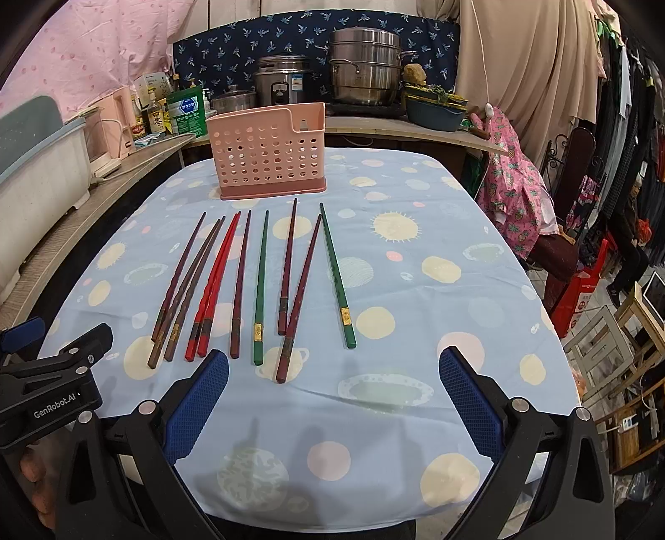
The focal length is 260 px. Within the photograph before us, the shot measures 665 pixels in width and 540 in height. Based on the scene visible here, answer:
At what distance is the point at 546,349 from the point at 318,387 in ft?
0.760

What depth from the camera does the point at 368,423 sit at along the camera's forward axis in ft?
0.532

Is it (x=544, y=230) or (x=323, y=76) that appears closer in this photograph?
(x=544, y=230)

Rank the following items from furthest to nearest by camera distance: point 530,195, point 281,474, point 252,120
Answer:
point 530,195 → point 252,120 → point 281,474

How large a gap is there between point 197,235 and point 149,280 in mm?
98

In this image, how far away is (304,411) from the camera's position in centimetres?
17.0

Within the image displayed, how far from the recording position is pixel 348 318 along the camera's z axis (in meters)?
0.227

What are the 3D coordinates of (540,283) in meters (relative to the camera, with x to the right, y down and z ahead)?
(1.273, 0.069, 1.212)

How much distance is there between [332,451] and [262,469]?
0.052m

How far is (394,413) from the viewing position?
167 millimetres

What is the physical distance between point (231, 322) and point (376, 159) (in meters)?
0.476

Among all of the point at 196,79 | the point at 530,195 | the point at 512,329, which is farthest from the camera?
the point at 196,79

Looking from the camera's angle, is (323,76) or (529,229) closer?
(529,229)

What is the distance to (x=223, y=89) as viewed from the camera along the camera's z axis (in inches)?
40.58

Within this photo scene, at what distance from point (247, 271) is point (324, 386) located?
0.514 feet

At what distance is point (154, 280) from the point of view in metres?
0.273

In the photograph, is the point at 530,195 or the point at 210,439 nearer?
the point at 210,439

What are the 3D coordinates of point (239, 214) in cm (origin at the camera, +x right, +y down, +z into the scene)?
(-14.0, -8.5, 36.7)

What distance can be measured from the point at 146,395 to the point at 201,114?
0.832 metres

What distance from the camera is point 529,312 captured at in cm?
22.6

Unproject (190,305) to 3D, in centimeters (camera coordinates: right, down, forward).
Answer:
(-15.0, 3.7, 24.5)

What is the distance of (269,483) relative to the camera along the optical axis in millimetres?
128

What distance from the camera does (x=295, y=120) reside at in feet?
1.262
